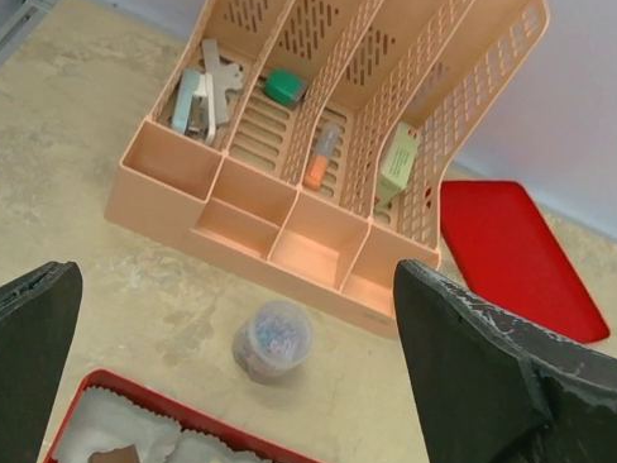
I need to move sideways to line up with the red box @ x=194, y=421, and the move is 4.6 centimeters left.
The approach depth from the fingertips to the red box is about 6.4 centimeters.
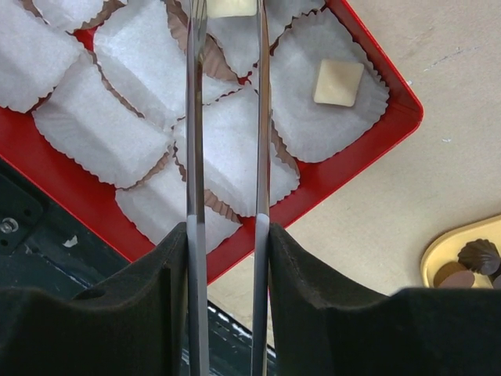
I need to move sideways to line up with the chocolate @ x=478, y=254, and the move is 20.1 centimeters right.
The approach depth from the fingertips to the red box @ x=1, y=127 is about 8.8 centimeters.
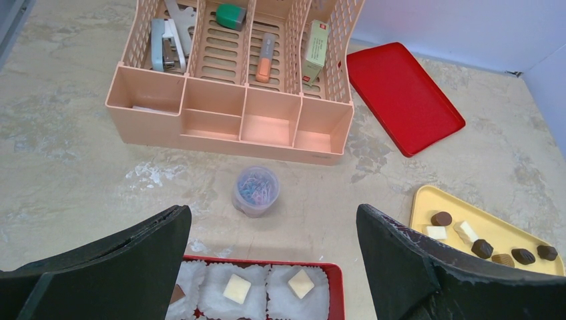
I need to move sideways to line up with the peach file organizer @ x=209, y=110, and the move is 10.8 centimeters left.
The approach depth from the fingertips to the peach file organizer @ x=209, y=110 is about 26.3 centimeters.
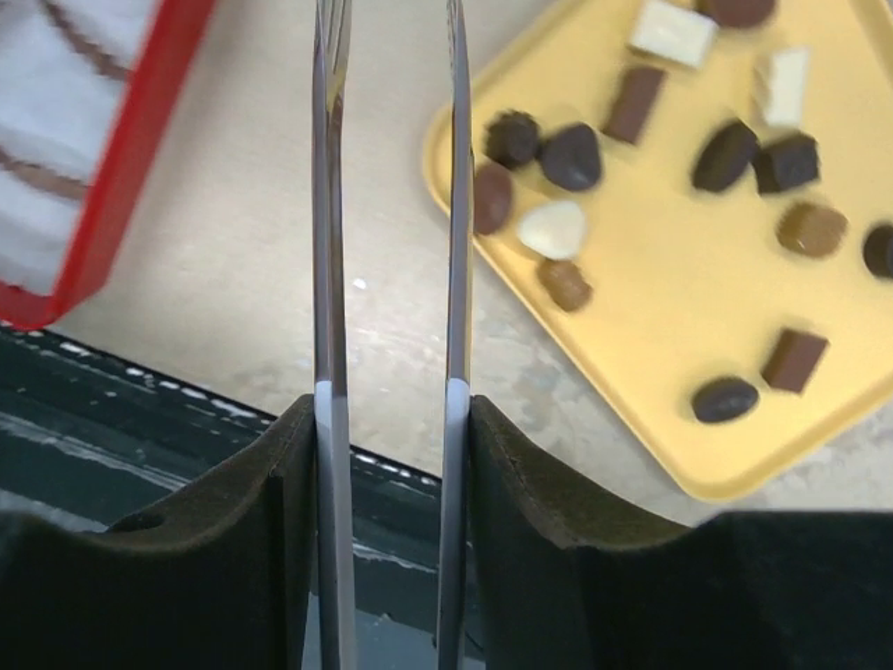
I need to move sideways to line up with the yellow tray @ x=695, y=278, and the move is 16.9 centimeters right.
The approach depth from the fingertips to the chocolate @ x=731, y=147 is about 18.0 centimeters.
